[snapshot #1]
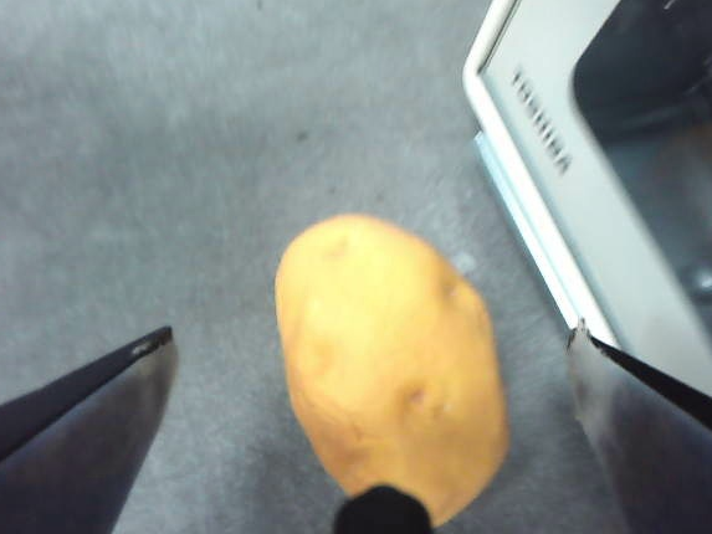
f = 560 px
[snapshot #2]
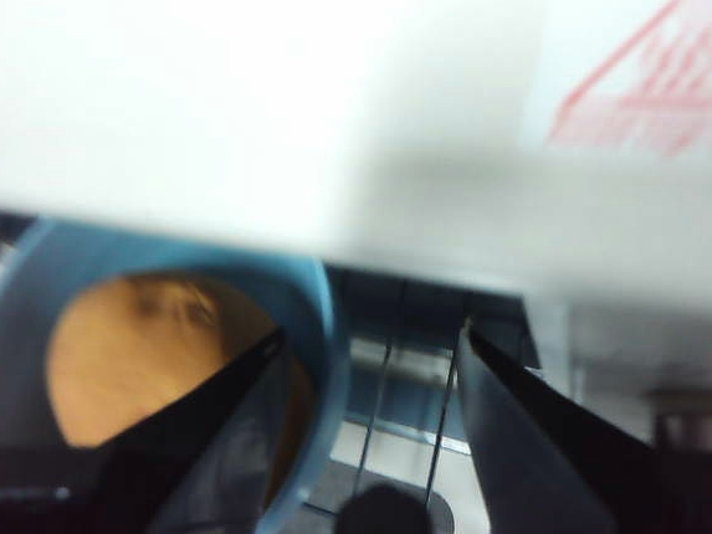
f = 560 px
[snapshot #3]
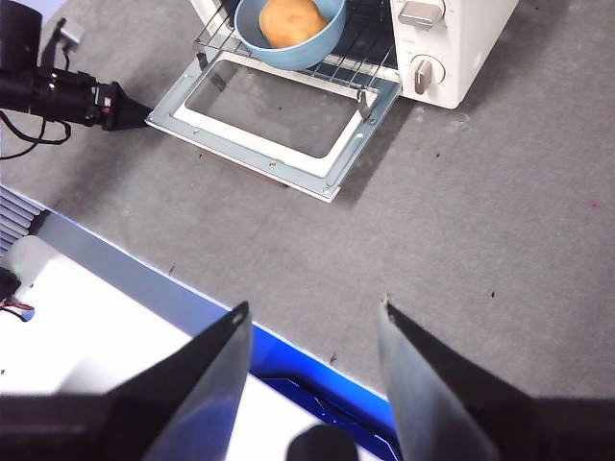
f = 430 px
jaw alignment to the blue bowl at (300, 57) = Left: 1.4 cm, up: 7.6 cm.
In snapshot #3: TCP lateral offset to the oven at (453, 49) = Right: 12.7 cm.
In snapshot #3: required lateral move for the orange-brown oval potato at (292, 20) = Left.
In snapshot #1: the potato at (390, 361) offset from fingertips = Right: 0.4 cm, down: 0.7 cm, forward: 0.2 cm.
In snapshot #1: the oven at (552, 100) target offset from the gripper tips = Right: 5.5 cm, up: 4.8 cm, forward: 6.1 cm.
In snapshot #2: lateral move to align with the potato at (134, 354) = Left: 6.3 cm.
